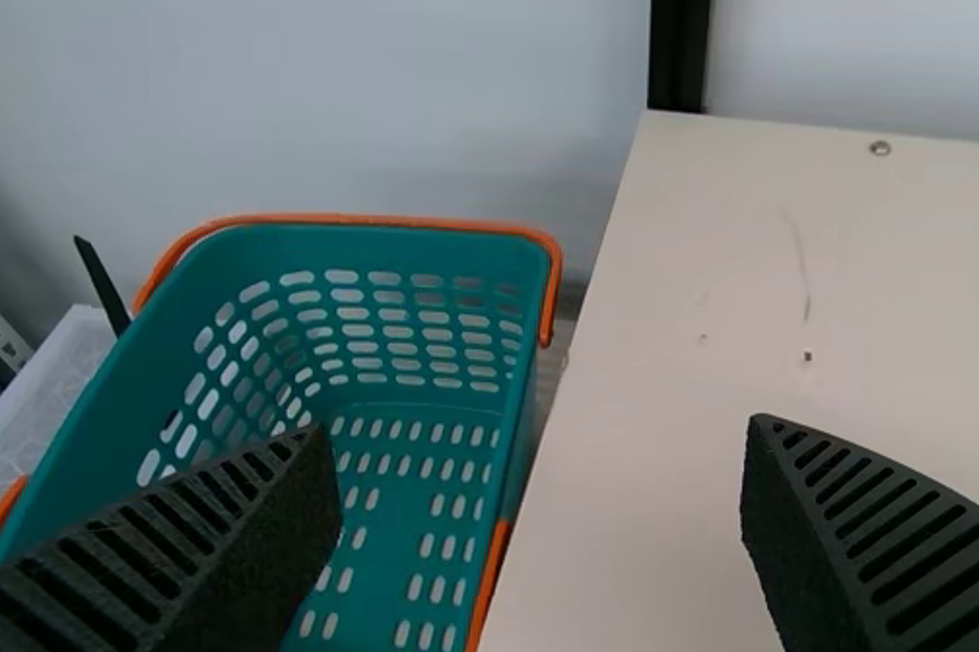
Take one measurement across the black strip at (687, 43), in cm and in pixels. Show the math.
Real size ≈ 3.8 cm
Edge pixels: (651, 42), (707, 44)
Size in pixels = √((707 − 651)² + (44 − 42)²) = 56 px
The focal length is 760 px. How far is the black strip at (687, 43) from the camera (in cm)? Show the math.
Depth = focal length × real size ÷ size in pixels = 760 × 3.8 ÷ 56 = 51.6 cm
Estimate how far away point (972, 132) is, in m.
0.564
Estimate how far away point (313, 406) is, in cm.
66.9
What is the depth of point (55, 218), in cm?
85.6
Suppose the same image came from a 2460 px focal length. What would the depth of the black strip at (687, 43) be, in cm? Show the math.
Depth = focal length × real size ÷ size in pixels = 2460 × 3.8 ÷ 56 = 166.9 cm
